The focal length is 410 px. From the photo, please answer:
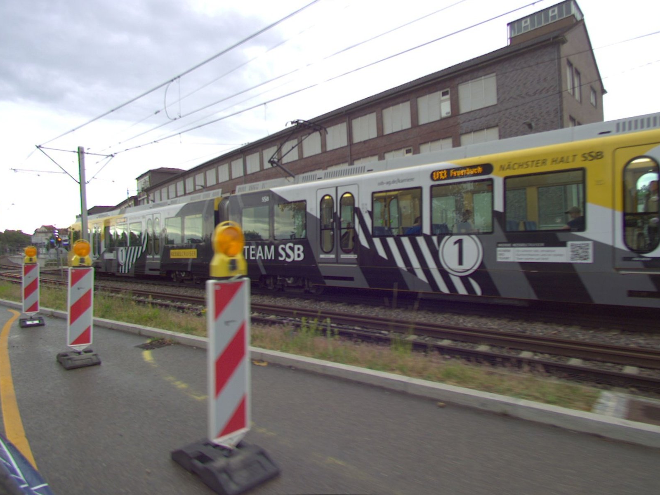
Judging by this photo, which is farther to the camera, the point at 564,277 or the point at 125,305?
the point at 125,305

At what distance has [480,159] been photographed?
29.1 feet

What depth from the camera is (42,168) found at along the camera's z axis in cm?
2210

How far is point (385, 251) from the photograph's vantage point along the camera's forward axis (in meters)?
10.4

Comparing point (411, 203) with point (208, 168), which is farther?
point (208, 168)

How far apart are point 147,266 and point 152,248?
100 cm

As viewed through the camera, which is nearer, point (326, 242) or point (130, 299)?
point (130, 299)

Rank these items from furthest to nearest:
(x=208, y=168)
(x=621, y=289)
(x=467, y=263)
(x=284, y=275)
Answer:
(x=208, y=168) > (x=284, y=275) > (x=467, y=263) > (x=621, y=289)

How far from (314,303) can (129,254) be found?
1386 centimetres

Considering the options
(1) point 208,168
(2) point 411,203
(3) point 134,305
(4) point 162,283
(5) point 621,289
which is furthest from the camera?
(1) point 208,168

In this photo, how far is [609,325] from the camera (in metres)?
7.56

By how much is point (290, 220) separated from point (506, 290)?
24.9ft

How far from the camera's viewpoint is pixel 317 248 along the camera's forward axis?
1199cm

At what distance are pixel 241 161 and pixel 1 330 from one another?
5337 cm

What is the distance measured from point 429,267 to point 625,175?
4110 millimetres

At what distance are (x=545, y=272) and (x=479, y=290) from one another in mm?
1414

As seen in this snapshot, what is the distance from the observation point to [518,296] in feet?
27.9

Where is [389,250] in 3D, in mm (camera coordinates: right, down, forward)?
(1504, 78, 10342)

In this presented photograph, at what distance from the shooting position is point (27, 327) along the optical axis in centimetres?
828

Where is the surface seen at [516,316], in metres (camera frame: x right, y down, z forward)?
(3.90, 1.39, 8.58)

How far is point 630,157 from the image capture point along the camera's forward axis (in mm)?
7144

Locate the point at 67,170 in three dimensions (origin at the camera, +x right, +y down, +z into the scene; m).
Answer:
(-14.58, -4.15, 22.88)

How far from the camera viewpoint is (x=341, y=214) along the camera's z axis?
11.5 metres
